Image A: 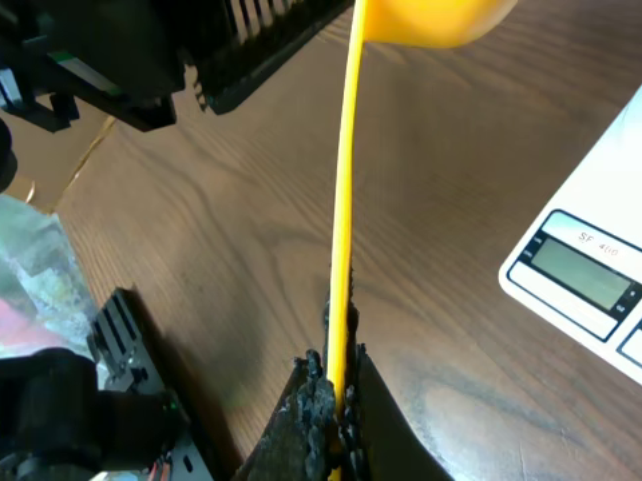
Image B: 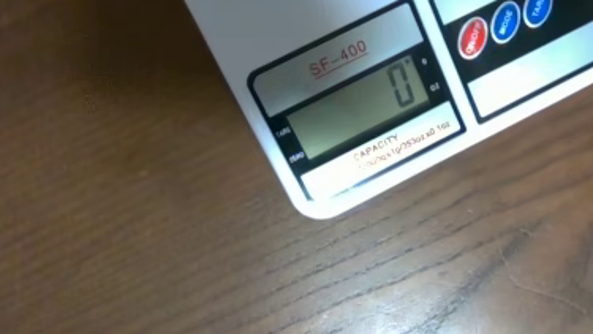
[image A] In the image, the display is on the right.
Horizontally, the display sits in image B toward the right.
